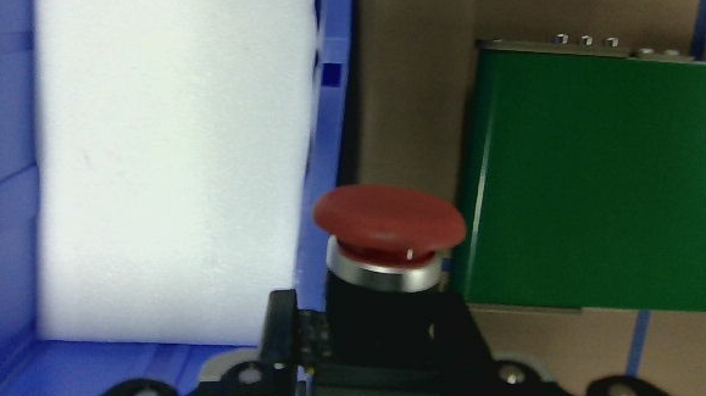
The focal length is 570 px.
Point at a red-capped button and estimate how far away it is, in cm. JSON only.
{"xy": [382, 223], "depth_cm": 12.7}
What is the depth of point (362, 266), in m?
0.127
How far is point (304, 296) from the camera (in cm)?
26.1
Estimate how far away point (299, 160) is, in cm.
36.1
